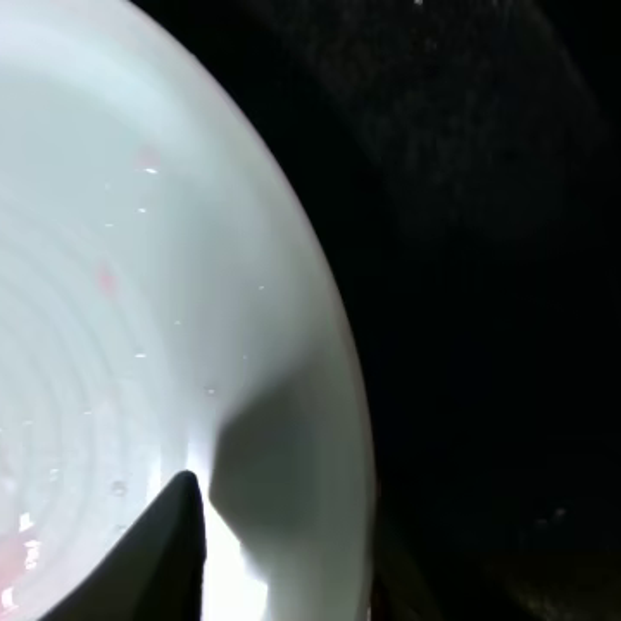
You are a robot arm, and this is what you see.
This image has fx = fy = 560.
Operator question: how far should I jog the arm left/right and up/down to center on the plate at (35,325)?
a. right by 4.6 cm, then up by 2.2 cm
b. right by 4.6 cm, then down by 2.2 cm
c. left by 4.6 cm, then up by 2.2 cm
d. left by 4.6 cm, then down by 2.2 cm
c
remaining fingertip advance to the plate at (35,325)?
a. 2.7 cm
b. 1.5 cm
a
